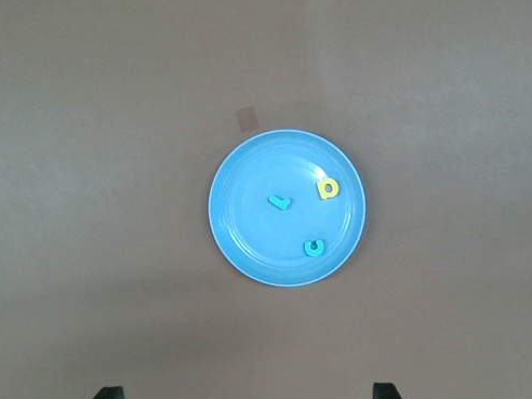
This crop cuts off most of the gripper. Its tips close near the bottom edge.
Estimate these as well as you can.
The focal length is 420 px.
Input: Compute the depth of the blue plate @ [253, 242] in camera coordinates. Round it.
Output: Approx. 22 inches
